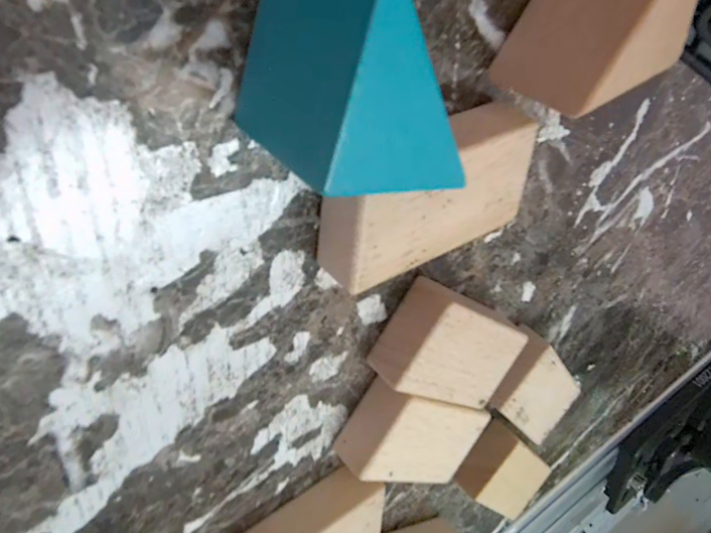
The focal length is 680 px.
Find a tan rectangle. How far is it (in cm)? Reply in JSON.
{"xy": [384, 233], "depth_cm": 15.4}
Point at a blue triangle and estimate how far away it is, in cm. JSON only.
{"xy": [343, 107], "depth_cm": 10.8}
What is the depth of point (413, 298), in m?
0.196
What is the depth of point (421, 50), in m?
0.112
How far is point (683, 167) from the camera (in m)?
0.287
